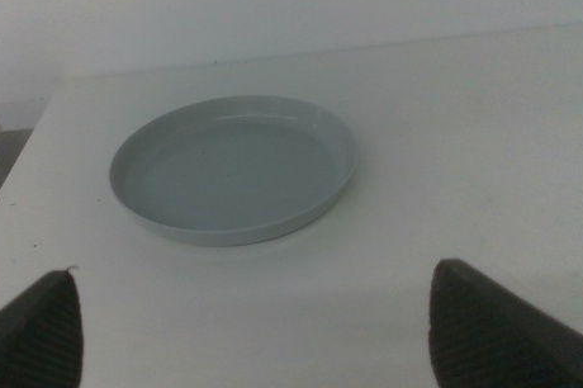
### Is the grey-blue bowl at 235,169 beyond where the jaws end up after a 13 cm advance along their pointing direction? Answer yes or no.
Yes.

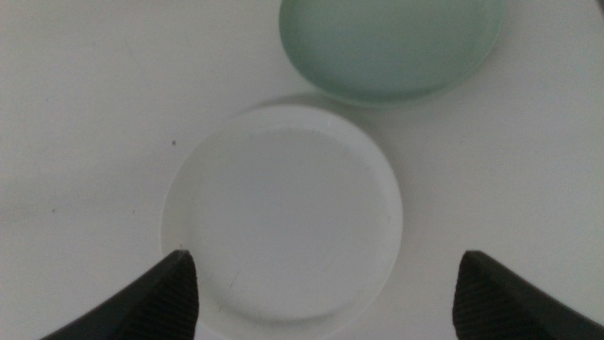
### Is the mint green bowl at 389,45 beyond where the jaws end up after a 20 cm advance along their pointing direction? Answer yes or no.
Yes.

